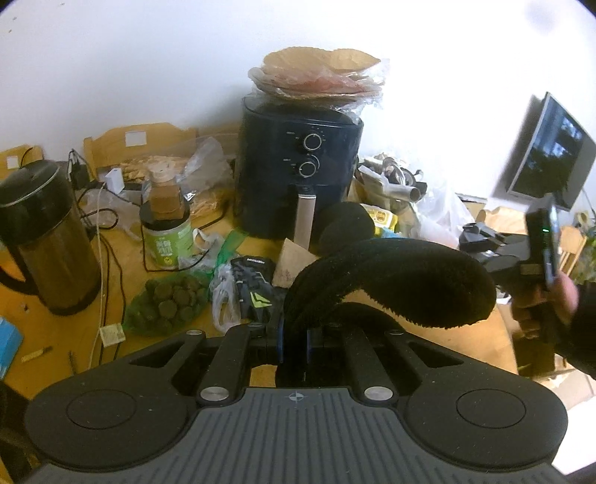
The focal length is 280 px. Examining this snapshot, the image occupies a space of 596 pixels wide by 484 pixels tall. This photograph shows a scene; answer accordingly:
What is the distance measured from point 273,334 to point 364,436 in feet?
0.20

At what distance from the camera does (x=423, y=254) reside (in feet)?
0.35

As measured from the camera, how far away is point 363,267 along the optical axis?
109 millimetres

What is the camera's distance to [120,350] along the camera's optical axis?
36.0cm

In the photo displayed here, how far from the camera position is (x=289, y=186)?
1.672ft

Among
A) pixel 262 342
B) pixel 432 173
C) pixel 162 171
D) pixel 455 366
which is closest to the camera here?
pixel 455 366

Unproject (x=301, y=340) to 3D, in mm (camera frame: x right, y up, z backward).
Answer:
(2, -38, -108)

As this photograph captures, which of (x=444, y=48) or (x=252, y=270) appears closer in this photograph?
(x=252, y=270)

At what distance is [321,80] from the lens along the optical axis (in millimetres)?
364

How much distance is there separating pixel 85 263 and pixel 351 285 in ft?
1.62

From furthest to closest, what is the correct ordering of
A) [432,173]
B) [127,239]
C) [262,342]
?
[432,173] → [127,239] → [262,342]

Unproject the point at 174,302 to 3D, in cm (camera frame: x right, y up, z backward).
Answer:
(-19.5, -8.8, -41.0)

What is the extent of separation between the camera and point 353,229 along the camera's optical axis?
0.55 metres

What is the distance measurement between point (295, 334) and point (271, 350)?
0.02 meters

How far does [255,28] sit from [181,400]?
84.0 cm

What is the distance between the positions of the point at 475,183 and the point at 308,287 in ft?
4.22

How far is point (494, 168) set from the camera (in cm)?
101.0

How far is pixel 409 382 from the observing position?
6.6 cm

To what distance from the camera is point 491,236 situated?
0.41m

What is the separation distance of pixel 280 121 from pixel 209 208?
29.4cm

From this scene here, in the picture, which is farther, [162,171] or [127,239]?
[127,239]

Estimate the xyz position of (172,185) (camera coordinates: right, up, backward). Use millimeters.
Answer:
(-206, 105, -425)
